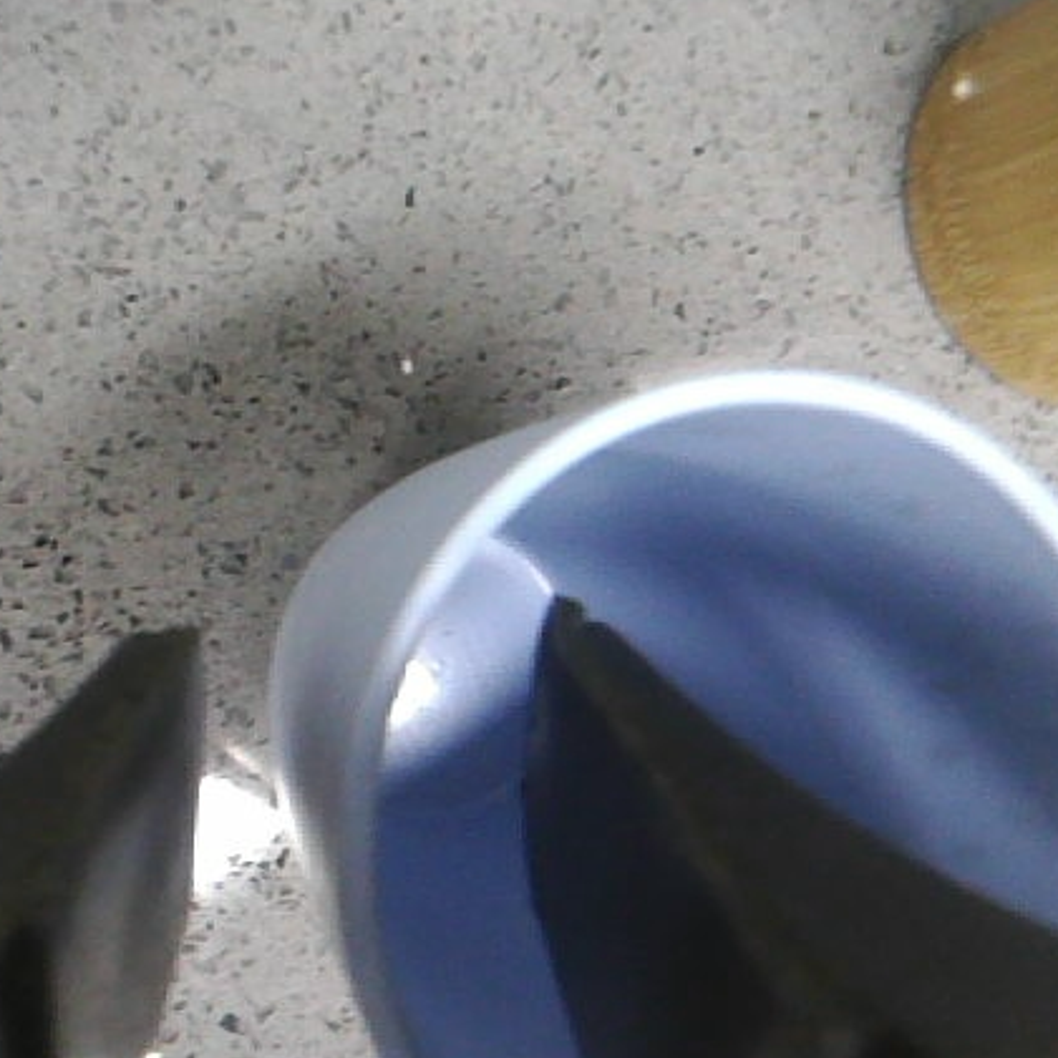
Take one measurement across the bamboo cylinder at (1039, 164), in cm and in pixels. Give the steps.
True span ≈ 6.8 cm
Opposite edges: (1039, 1), (1039, 394)
Span in pixels = 394 - 1 = 393 px
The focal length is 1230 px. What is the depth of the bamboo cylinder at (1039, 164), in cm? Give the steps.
Distance from the camera = focal length · true span / span in pixels = 1230 · 6.8 / 393 = 21.3 cm
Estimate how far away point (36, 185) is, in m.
0.198
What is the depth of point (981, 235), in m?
0.216
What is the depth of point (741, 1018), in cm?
7.3
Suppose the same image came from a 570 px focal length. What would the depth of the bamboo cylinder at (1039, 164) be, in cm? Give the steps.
Distance from the camera = focal length · true span / span in pixels = 570 · 6.8 / 393 = 9.9 cm
